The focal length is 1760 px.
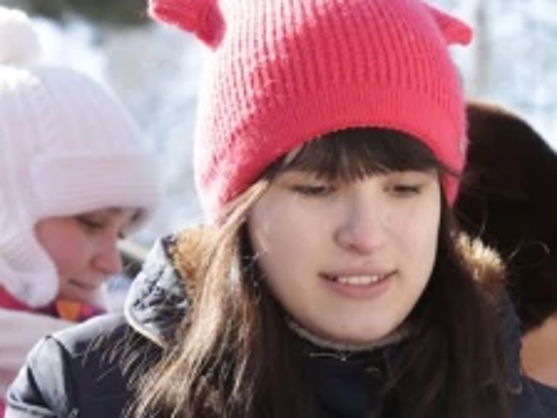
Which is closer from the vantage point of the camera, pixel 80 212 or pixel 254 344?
pixel 254 344

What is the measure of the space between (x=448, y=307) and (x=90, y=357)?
2.04 feet

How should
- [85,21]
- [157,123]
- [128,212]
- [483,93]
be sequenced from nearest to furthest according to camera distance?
[128,212], [85,21], [483,93], [157,123]

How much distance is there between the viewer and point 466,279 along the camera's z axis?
303 centimetres

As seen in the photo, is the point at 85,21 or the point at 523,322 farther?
the point at 85,21

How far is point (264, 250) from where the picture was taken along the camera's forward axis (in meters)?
2.88

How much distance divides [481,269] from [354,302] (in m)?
0.40

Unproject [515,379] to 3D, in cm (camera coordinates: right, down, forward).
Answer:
(40, 29, 295)

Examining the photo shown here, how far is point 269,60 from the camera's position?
2.95m

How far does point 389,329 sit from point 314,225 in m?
0.21

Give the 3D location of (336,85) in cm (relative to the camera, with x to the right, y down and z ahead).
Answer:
(10, -20, 291)

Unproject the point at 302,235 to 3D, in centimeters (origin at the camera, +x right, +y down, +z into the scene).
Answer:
(4, 4, 286)

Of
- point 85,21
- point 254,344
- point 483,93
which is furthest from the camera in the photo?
point 483,93

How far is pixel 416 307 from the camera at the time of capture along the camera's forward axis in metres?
3.03

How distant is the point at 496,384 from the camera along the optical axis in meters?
2.89

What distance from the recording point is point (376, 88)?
2924 millimetres

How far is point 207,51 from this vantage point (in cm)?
325

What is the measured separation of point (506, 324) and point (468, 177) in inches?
43.7

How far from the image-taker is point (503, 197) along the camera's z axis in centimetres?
422

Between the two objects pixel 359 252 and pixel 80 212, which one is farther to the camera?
pixel 80 212

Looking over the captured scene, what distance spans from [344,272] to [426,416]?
27 centimetres

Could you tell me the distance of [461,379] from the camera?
2.88 m

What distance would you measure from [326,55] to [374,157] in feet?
0.61
